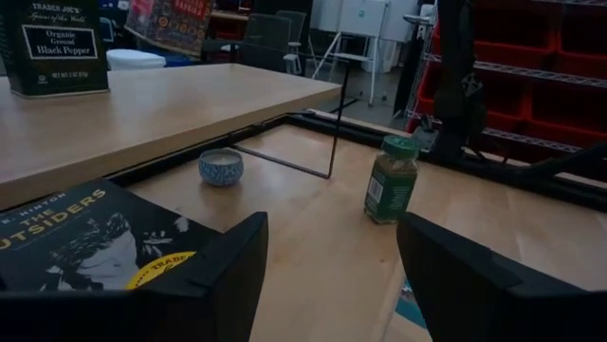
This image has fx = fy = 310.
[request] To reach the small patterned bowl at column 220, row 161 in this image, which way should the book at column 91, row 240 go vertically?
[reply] Up
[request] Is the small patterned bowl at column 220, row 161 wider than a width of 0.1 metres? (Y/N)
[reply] N
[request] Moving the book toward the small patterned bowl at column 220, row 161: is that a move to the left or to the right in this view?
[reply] Right
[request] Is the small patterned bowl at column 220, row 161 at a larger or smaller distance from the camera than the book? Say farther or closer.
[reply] Farther
